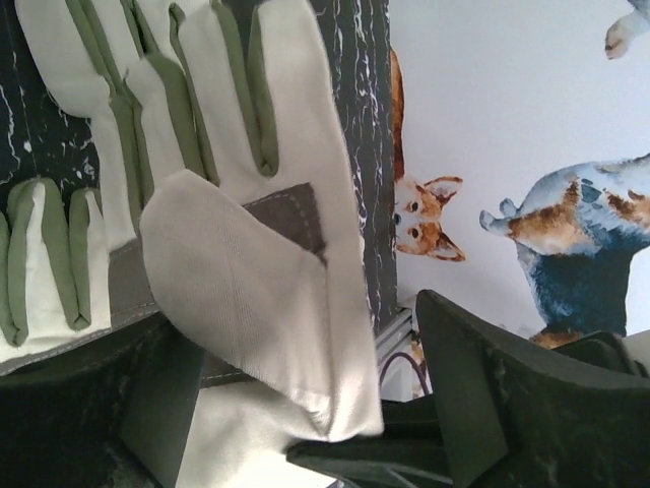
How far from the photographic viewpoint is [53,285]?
0.777 ft

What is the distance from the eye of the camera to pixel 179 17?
28.4 centimetres

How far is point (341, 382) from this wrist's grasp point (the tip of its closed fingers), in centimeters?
3.2

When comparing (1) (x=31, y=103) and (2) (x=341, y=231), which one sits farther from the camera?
(1) (x=31, y=103)

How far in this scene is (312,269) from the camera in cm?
13.7

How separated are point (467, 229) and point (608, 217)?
195mm

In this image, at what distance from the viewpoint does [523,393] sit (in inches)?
2.82

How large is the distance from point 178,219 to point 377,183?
0.511 metres

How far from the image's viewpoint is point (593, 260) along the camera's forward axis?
1.872ft

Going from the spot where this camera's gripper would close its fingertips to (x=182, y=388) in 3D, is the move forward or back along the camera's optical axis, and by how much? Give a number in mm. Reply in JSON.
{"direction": "back", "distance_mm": 35}

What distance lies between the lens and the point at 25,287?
223 millimetres

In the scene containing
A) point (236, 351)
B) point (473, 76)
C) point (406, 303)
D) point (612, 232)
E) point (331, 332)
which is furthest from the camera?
point (406, 303)

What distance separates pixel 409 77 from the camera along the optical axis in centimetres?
67.3

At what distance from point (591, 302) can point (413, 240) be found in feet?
0.940

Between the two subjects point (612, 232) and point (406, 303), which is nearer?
point (612, 232)

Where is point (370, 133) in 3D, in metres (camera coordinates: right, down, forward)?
(0.076, -0.164, 0.572)

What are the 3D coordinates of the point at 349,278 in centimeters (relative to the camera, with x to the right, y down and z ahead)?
(1.1, 1.1, 14.1)

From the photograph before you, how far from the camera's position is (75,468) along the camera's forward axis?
0.069 metres

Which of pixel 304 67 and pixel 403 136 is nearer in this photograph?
pixel 304 67

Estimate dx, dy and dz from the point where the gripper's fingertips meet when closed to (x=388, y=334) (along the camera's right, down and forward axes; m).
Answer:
(0.121, 0.129, 0.524)

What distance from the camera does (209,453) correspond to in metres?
0.150

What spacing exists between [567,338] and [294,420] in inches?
24.14

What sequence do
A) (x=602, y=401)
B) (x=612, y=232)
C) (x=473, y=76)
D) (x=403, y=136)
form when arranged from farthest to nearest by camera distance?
(x=403, y=136) > (x=473, y=76) > (x=612, y=232) > (x=602, y=401)

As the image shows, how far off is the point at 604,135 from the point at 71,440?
0.666 meters

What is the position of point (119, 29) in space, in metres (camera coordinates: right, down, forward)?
(-0.129, -0.142, 0.257)

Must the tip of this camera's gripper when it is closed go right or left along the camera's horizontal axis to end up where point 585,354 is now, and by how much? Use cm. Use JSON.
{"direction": "right", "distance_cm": 9.7}

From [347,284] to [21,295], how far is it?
0.195 metres
